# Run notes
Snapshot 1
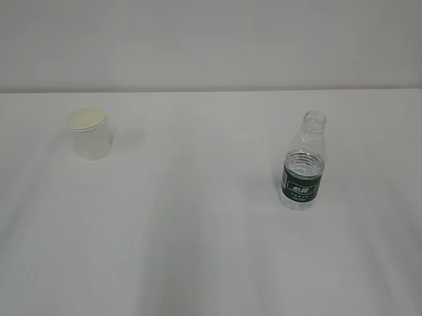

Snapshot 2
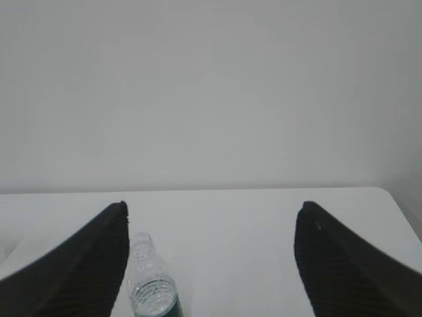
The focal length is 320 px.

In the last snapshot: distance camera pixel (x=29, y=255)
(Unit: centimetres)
60.2
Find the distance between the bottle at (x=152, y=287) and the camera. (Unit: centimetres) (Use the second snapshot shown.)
38.2
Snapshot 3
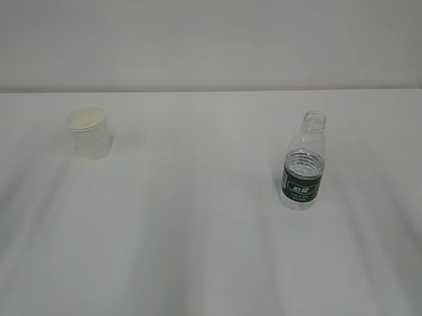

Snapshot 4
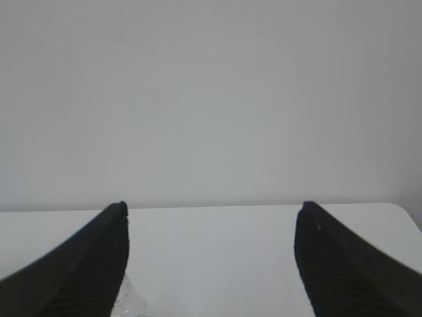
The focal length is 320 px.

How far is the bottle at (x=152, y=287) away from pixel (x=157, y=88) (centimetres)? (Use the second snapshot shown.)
38.0
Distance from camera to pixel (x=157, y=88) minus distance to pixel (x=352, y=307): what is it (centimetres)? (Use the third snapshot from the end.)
55.7
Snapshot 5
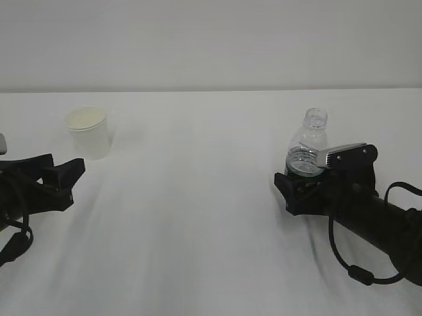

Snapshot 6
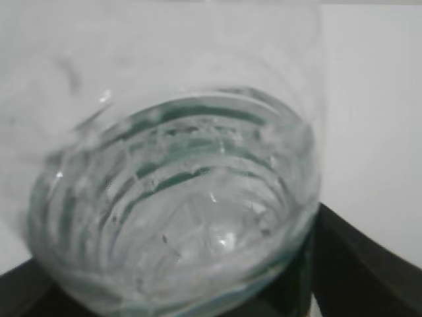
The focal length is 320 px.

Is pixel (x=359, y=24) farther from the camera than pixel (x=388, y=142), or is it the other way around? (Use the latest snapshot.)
pixel (x=359, y=24)
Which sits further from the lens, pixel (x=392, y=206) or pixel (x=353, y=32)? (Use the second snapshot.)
pixel (x=392, y=206)
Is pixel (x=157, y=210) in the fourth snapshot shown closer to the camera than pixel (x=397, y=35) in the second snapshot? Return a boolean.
false
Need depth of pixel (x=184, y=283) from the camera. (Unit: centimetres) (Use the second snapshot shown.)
51.9
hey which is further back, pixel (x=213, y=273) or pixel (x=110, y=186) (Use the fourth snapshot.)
pixel (x=110, y=186)
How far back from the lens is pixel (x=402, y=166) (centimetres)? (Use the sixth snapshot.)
17.5
